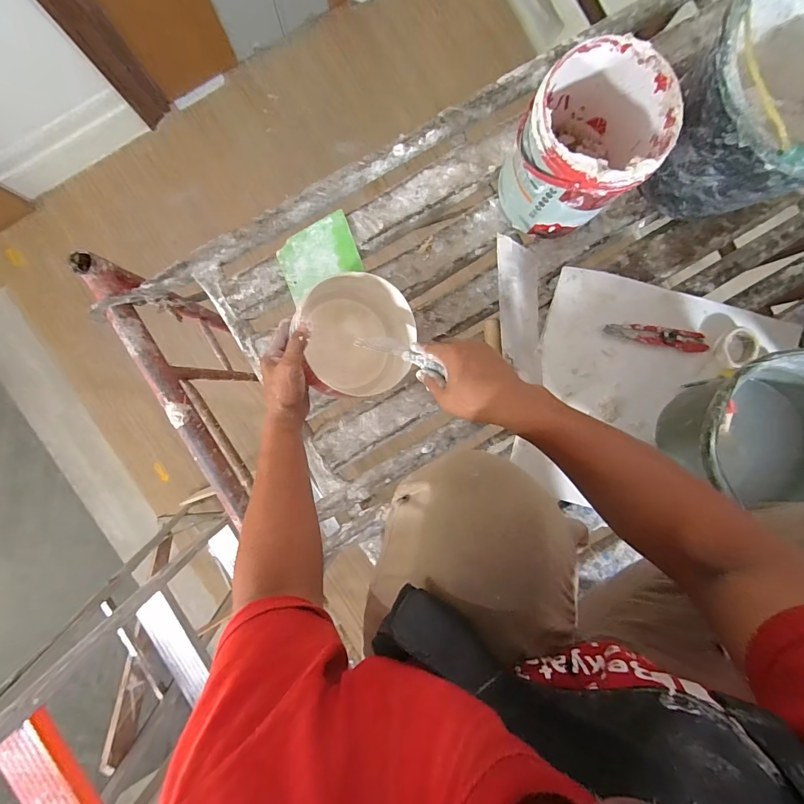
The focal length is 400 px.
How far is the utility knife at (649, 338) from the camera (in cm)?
66.9
